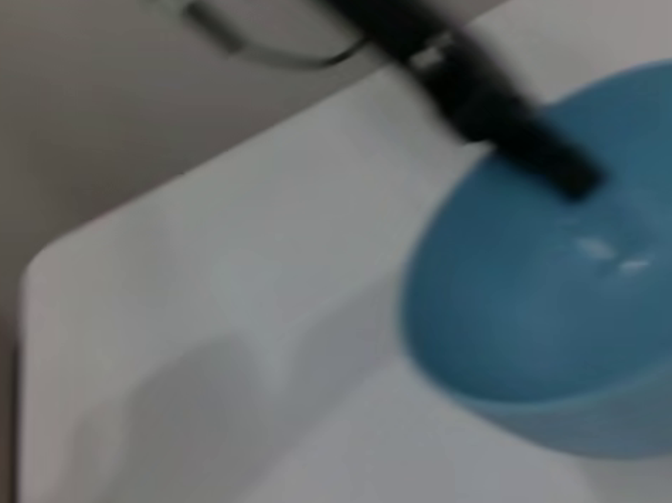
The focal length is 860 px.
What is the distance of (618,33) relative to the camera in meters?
0.613

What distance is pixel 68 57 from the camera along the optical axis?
4.068 ft

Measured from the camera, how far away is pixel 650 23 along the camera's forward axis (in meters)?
0.606

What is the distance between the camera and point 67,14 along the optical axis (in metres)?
1.193
